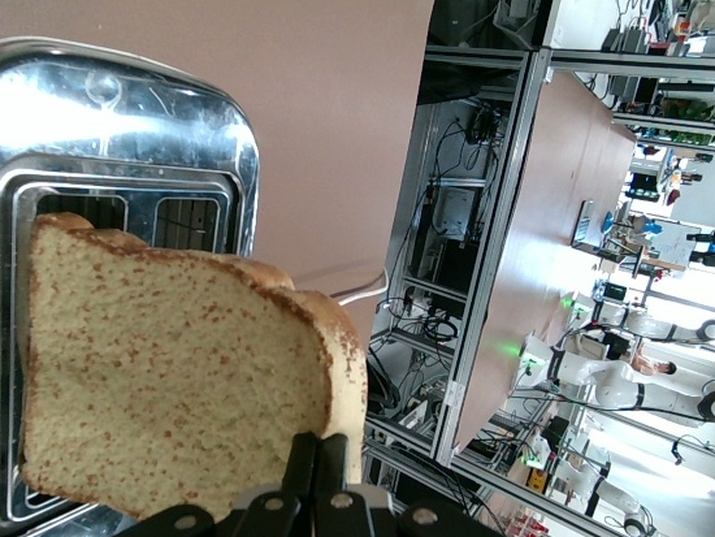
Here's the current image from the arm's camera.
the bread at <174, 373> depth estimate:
17.5 cm
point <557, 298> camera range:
229.1 cm
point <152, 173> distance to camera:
21.2 cm
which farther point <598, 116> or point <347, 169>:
Point <598, 116>
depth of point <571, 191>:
189.9 cm
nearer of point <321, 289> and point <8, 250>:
Point <8, 250>
